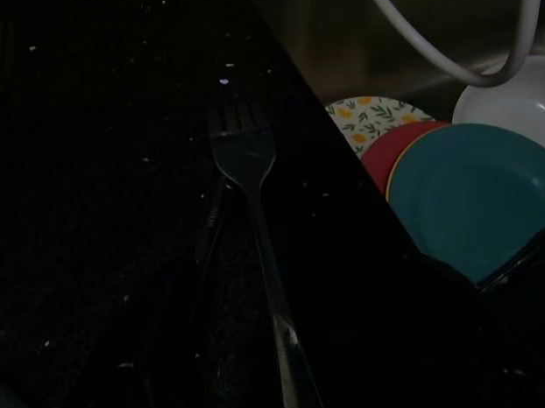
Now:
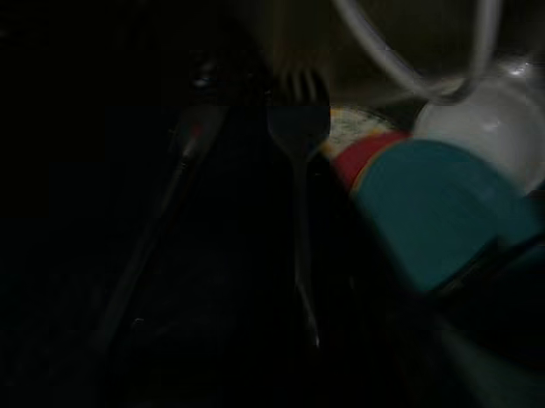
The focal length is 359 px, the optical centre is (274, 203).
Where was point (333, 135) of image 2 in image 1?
[366, 124]
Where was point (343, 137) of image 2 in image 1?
[378, 126]
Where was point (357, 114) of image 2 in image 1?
[390, 101]
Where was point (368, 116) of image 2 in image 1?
[401, 104]
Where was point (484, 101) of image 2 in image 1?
[532, 79]
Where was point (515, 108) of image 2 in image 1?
out of view
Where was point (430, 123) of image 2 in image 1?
[471, 107]
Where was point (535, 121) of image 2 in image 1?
out of view
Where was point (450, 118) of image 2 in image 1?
[494, 100]
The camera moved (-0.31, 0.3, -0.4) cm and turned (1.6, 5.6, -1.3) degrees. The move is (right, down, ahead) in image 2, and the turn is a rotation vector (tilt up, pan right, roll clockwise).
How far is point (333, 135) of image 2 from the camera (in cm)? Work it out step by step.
In image 1: (366, 124)
Lens distortion: small
Corrected for the turn = (366, 124) rotated by (-1.6, -5.6, 1.3) degrees = (331, 138)
Shift in y = 138 - 135 = 3 px, too small to triangulate
Depth by eye ~ 43.3 cm
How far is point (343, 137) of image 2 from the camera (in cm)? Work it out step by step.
In image 1: (378, 126)
Lens distortion: small
Corrected for the turn = (378, 126) rotated by (-1.6, -5.6, 1.3) degrees = (342, 140)
Shift in y = 140 - 137 = 3 px, too small to triangulate
Depth by eye ~ 43.2 cm
